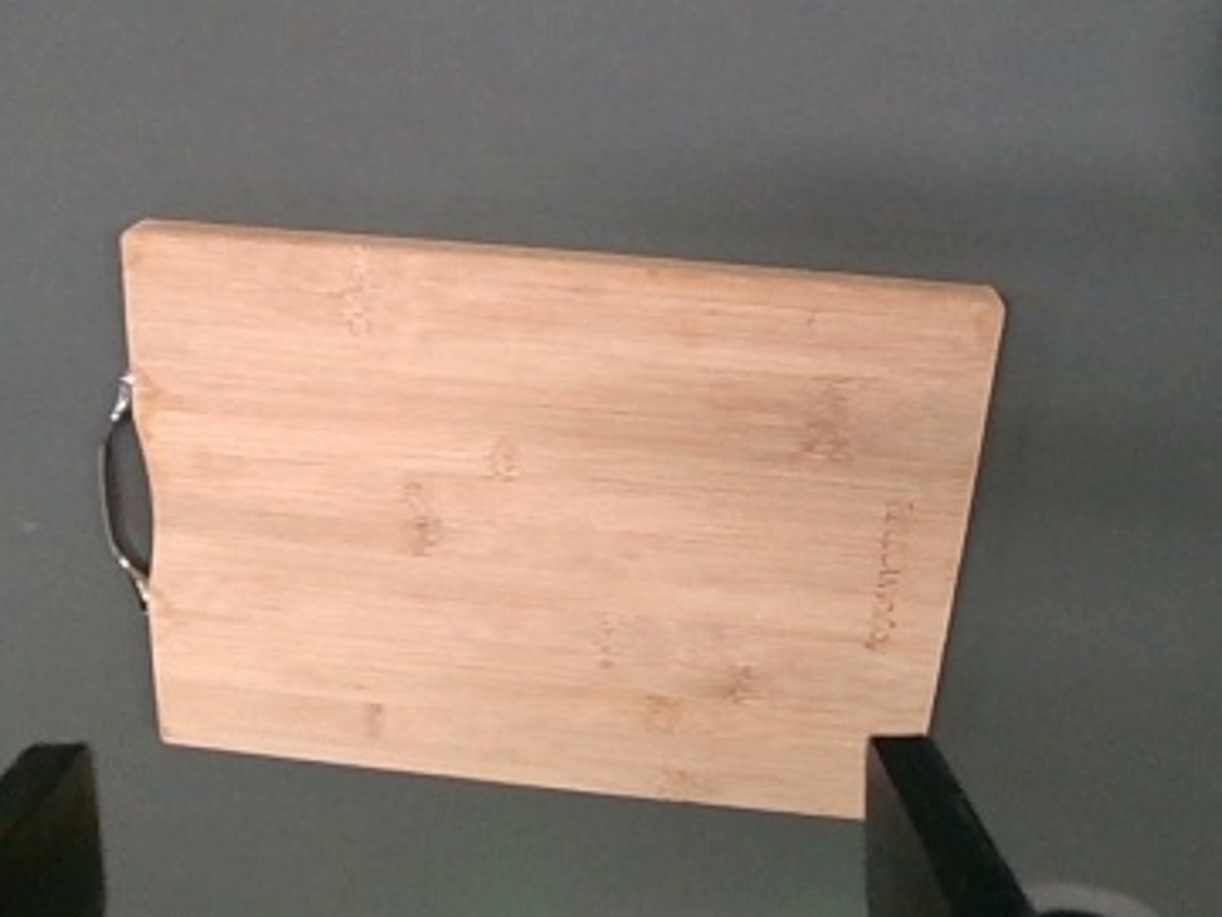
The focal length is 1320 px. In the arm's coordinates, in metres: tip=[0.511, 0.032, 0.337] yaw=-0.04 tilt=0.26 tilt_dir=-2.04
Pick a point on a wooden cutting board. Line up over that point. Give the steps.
Wooden cutting board: at (609, 524)
Where the gripper would land: (641, 198)
Gap right in the image ≈ -0.013 m
Gap up in the image ≈ -0.129 m
Image right, in the arm's axes = (cos(yaw), sin(yaw)) = (cos(-0.04), sin(-0.04)) = (0.999, -0.040)
Image up, in the arm's axes = (-sin(yaw), cos(yaw)) = (0.040, 0.999)
Move = gap right × image right + gap up × image up = -0.013 × (0.999, -0.040) + (-0.129) × (0.040, 0.999) = (-0.018, -0.128) m
Target = tip + move = (0.511, 0.032) + (-0.018, -0.128) = (0.493, -0.096) m
Distance to move = √((-0.018)² + (-0.128)²) = 0.129 m
Already lined up (within 0.02 m)? 0.129 ≥ 0.02, so no
